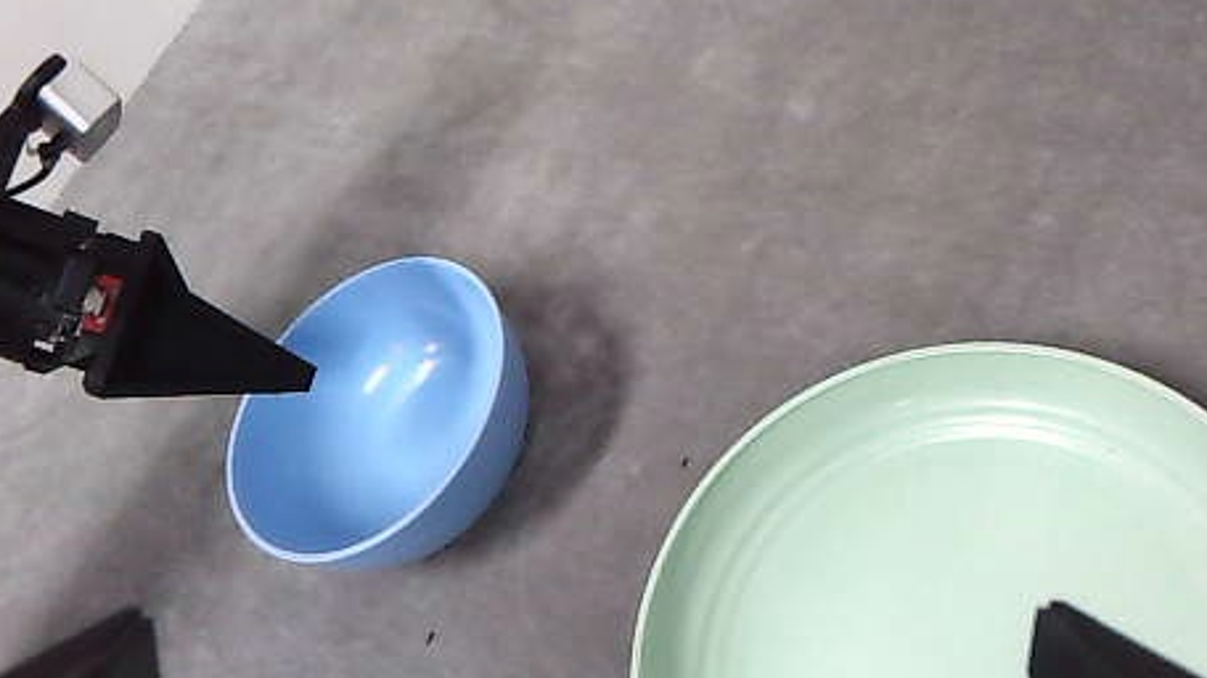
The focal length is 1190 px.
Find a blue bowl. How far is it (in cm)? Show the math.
Pixel: (363, 472)
Edges: (301, 560), (473, 277)
Apparent size = √((473 - 301)² + (560 - 277)²) = 331 px
True size ≈ 13.1 cm
Depth = focal length × true size / apparent size = 1190 × 13.1 / 331 = 47.1 cm
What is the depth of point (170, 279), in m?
0.44
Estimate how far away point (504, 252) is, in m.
0.56
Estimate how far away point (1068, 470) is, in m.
0.37
